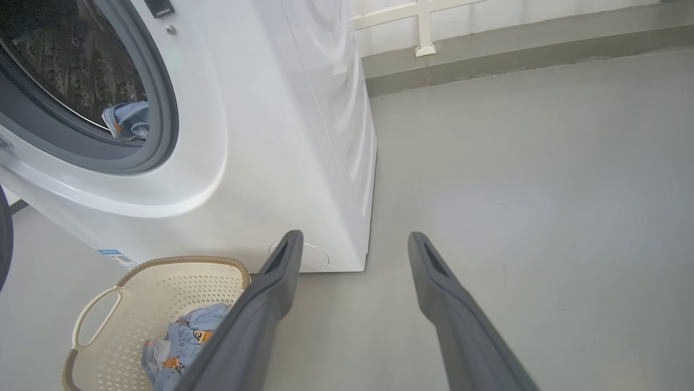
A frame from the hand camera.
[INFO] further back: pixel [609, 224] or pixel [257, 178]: Pixel [609, 224]
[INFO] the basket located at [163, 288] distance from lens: 51.1 cm
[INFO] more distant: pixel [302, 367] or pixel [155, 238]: Pixel [155, 238]
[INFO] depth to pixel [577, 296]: 38.3 cm
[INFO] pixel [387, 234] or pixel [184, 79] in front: Pixel [184, 79]
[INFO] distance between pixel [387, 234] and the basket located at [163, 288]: 45.9 cm
